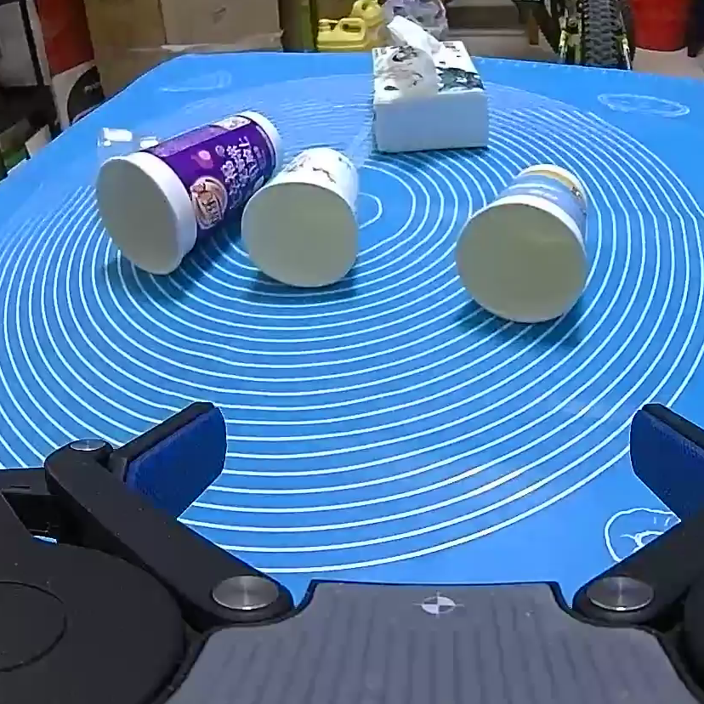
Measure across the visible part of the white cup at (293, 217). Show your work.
Real span ≈ 6.7 cm
Edges: (242, 217), (356, 217)
Span in pixels = 356 - 242 = 114 px
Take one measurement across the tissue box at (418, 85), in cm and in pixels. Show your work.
Real span ≈ 8.8 cm
Edges: (373, 85), (483, 85)
Span in pixels = 483 - 373 = 110 px
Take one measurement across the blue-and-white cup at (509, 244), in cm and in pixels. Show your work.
Real span ≈ 6.8 cm
Edges: (456, 247), (585, 242)
Span in pixels = sqrt((585 - 456)^2 + (247 - 242)^2) = 129 px
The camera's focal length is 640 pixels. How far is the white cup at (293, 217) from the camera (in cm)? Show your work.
Distance = focal length * real span / span in pixels = 640 * 6.7 / 114 = 37.6 cm
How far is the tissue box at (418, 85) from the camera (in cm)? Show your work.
Distance = focal length * real span / span in pixels = 640 * 8.8 / 110 = 51.2 cm
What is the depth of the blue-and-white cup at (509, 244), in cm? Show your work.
Distance = focal length * real span / span in pixels = 640 * 6.8 / 129 = 33.7 cm
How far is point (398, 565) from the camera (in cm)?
23.4
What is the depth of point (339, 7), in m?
1.800
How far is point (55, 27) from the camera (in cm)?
112.4
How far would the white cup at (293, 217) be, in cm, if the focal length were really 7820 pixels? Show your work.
Distance = focal length * real span / span in pixels = 7820 * 6.7 / 114 = 459.6 cm
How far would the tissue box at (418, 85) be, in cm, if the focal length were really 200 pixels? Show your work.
Distance = focal length * real span / span in pixels = 200 * 8.8 / 110 = 16.0 cm
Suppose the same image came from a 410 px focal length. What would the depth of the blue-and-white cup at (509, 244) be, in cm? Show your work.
Distance = focal length * real span / span in pixels = 410 * 6.8 / 129 = 21.6 cm
